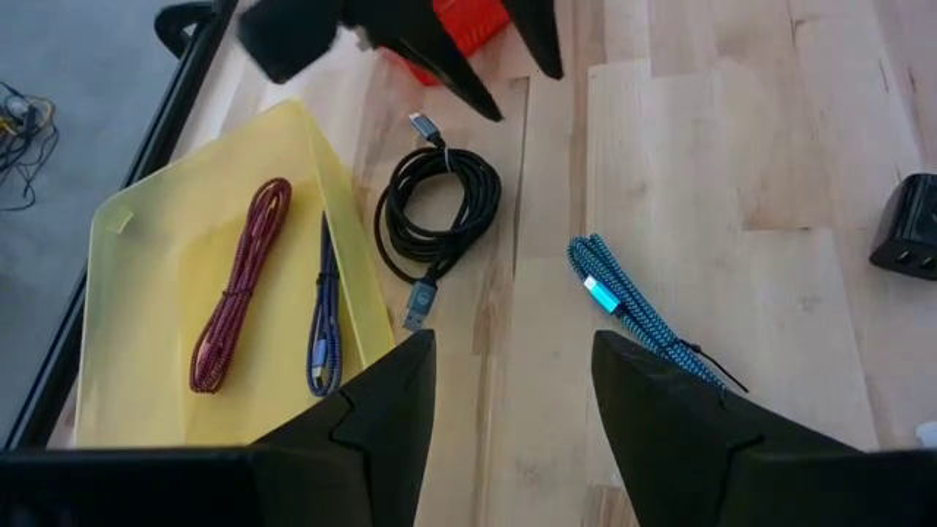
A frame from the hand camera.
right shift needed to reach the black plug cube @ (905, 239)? yes
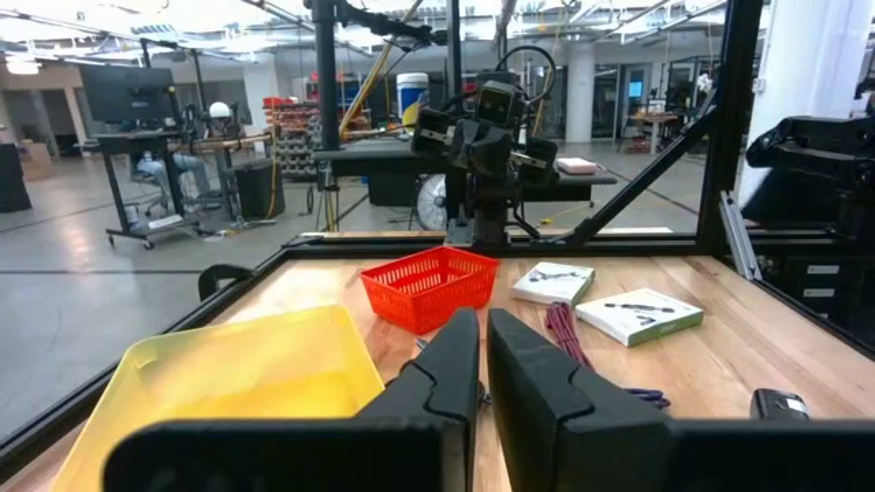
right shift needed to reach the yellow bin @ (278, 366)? no
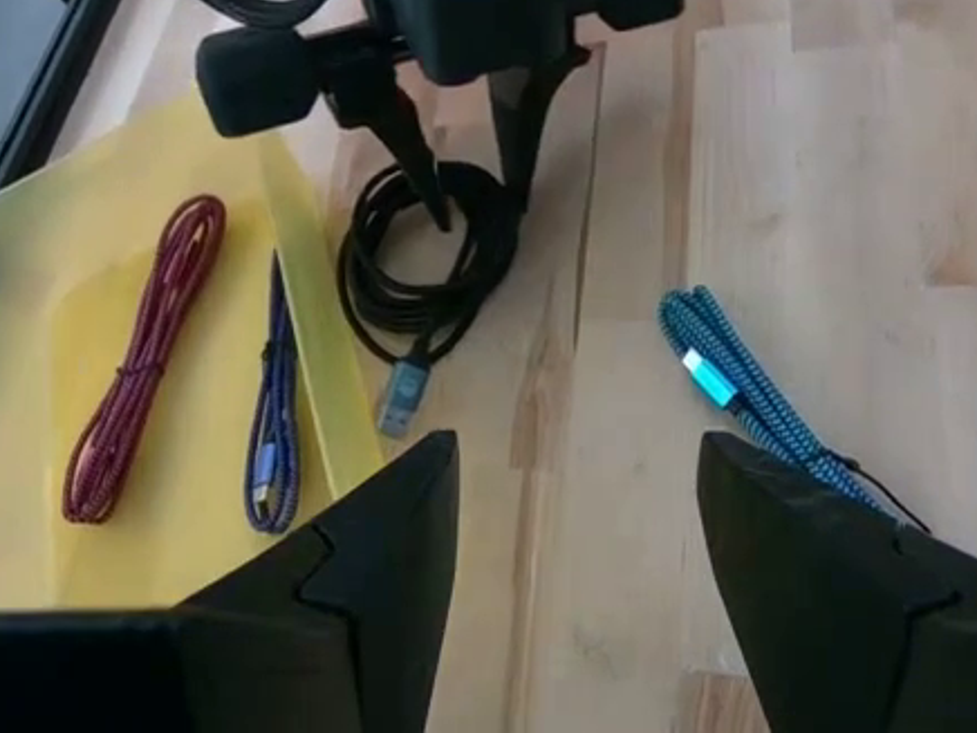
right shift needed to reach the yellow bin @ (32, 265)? no
